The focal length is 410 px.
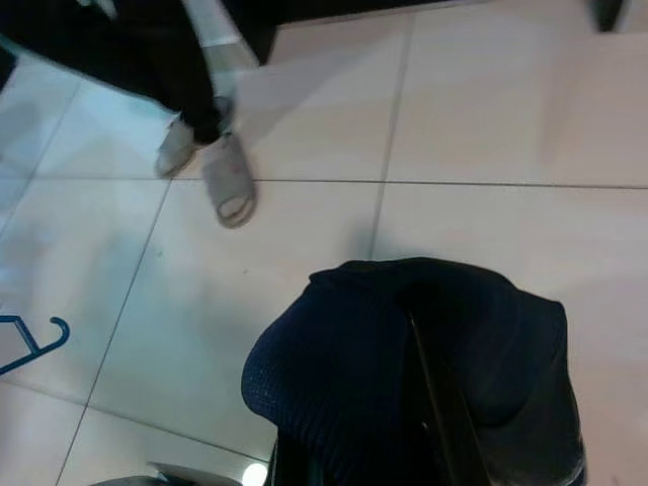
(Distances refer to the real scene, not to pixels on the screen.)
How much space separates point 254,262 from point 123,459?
0.465m

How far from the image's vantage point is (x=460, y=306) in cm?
11.3

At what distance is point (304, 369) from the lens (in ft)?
0.252

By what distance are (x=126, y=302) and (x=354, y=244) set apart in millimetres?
549

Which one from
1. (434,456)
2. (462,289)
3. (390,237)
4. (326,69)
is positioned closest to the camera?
(434,456)

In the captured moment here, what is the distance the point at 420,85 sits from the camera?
887 mm

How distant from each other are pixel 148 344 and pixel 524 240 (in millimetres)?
776

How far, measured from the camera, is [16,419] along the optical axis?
924 mm

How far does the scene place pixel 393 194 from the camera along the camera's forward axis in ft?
2.668

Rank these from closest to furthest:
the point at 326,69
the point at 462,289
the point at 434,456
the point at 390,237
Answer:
the point at 434,456 < the point at 462,289 < the point at 390,237 < the point at 326,69

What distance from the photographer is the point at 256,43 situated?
1.028 m

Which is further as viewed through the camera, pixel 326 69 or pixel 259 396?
pixel 326 69

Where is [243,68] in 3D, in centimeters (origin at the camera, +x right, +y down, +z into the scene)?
(-21.7, -45.0, 108.6)

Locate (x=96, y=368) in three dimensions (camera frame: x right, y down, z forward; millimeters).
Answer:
(-507, 288, 905)

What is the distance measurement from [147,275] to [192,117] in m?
0.374

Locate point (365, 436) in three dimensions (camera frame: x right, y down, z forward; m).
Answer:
(0.007, 0.034, 0.069)

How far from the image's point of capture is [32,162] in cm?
127.3

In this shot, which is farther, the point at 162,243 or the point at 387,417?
the point at 162,243

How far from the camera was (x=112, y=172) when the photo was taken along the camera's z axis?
112.4 cm

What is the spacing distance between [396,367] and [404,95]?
35.03 inches

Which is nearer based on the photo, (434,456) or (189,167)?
(434,456)

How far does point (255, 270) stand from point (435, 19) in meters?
0.701

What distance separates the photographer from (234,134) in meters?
1.013
